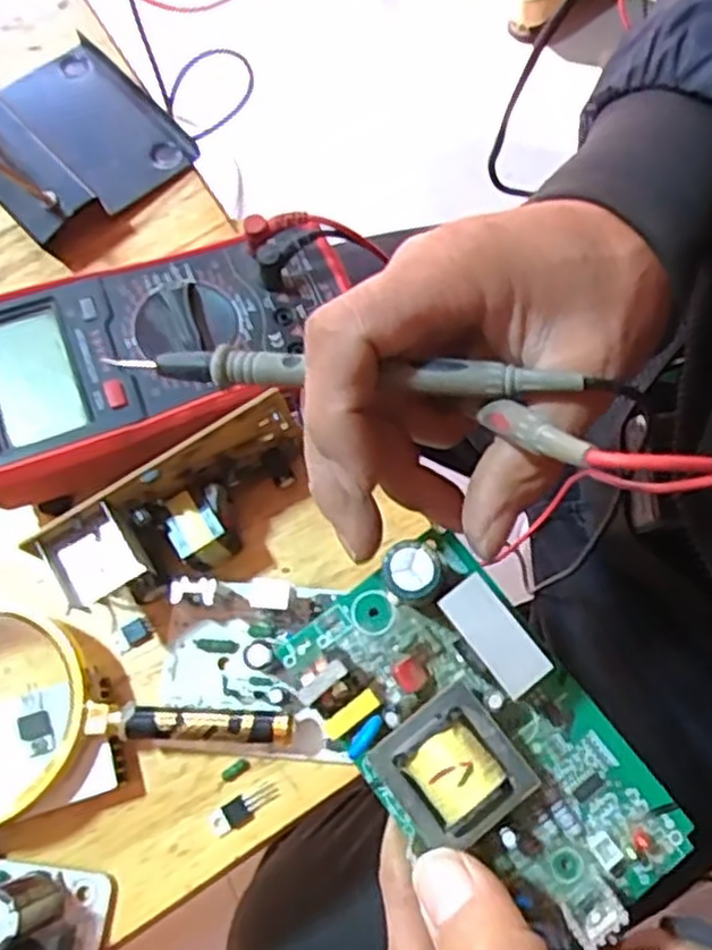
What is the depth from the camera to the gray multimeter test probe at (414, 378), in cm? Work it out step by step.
Opposite edges: (110, 360), (603, 387)
Real size across the view ≈ 14.6 cm
Size in pixels = √((603 - 110)² + (387 - 360)²) = 494 px
Focal length ≈ 800 px
Distance = focal length · real size / size in pixels = 800 · 14.6 / 494 = 23.6 cm
